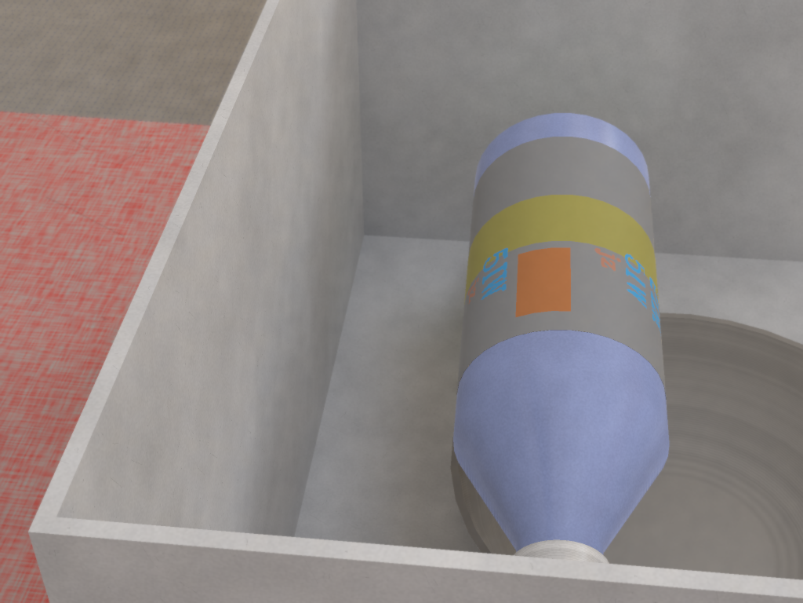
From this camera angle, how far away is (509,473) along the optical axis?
14.56 inches

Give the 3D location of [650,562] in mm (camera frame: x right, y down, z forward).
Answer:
(100, 105, 491)

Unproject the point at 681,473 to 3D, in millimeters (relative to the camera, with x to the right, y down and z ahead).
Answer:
(121, 74, 528)

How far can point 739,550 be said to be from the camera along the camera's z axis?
0.496 metres

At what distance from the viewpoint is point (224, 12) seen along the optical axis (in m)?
2.677

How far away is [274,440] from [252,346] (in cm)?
6.1

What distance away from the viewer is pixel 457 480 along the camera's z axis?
18.22 inches

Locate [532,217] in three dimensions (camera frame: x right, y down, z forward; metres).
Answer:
(0.046, -0.030, 0.427)

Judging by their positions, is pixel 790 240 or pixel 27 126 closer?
pixel 790 240

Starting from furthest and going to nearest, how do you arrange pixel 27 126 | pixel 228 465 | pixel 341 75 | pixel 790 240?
pixel 27 126 → pixel 790 240 → pixel 341 75 → pixel 228 465

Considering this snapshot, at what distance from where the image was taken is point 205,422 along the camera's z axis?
34.6cm

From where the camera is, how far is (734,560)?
0.492 meters

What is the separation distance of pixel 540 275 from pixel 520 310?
0.64 inches

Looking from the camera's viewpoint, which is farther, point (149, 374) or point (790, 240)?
point (790, 240)

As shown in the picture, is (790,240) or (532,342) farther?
(790,240)

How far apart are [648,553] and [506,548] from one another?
64mm

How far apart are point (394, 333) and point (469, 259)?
16.4cm

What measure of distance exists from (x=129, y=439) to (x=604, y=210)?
0.212 meters

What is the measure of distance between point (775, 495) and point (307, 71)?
26.2 centimetres

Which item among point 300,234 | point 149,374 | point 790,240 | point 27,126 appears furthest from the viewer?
point 27,126

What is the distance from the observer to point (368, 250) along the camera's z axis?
66.2cm

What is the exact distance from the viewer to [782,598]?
0.219 metres

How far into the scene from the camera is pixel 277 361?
447mm
